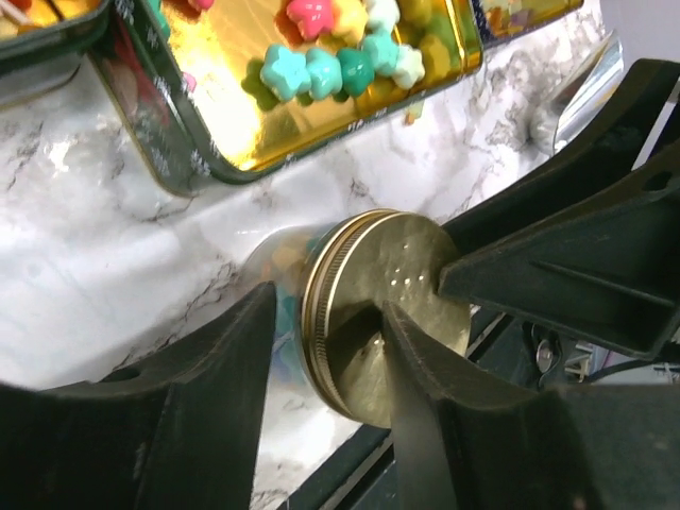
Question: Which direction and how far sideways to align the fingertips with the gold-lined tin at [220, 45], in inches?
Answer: 1.8 in to the left

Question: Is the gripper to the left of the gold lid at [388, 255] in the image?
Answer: yes

